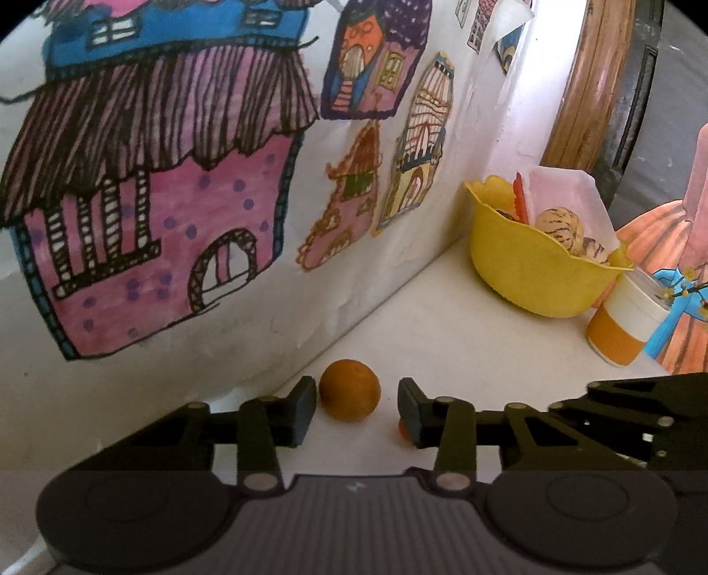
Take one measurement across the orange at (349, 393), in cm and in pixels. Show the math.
Actual span ≈ 3.3 cm
Edges: (349, 359), (349, 423)
Span in the image = 423 - 359 = 64 px
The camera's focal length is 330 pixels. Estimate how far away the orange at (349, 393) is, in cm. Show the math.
Depth = focal length × actual span / span in the image = 330 × 3.3 / 64 = 17.0 cm
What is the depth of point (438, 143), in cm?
18.8
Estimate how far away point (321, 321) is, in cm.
15.7
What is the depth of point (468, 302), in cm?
31.1
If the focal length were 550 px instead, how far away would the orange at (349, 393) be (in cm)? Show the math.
Depth = focal length × actual span / span in the image = 550 × 3.3 / 64 = 28.4 cm
